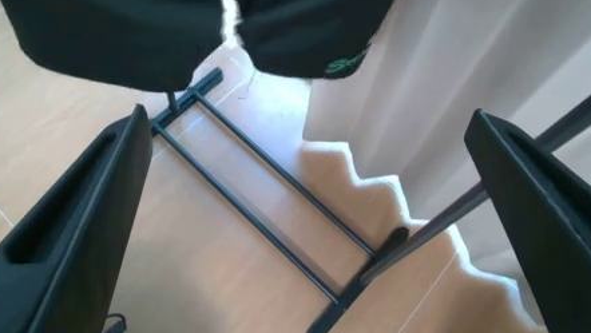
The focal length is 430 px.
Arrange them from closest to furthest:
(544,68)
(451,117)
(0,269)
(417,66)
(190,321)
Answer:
(0,269)
(544,68)
(417,66)
(451,117)
(190,321)

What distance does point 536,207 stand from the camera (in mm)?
118

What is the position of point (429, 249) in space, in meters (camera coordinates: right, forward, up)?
(0.377, 1.249, -0.232)

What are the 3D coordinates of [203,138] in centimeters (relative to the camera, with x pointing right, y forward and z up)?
(-28.1, 132.8, 8.7)

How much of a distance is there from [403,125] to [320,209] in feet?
1.245

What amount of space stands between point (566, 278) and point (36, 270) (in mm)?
122

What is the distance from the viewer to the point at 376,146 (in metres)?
1.101

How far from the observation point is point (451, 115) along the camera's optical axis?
927mm

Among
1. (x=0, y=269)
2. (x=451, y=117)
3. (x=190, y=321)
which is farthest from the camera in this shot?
(x=190, y=321)

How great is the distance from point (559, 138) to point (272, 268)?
36.12 inches

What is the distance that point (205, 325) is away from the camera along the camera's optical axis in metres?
1.126

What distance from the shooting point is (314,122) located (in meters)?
1.208

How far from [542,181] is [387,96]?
2.712 ft

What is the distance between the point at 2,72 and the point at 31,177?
0.400 meters

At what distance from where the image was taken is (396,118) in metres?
0.974

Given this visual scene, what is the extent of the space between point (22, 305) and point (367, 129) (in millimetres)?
1043

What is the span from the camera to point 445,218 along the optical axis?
0.611 metres

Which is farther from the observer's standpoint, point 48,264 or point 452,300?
point 452,300

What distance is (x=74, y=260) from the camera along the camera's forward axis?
3.93 inches

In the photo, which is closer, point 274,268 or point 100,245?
point 100,245

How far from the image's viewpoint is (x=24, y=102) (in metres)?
1.302

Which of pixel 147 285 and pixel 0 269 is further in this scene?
pixel 147 285

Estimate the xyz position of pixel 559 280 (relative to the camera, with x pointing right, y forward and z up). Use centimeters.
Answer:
(6.5, 11.0, -2.8)
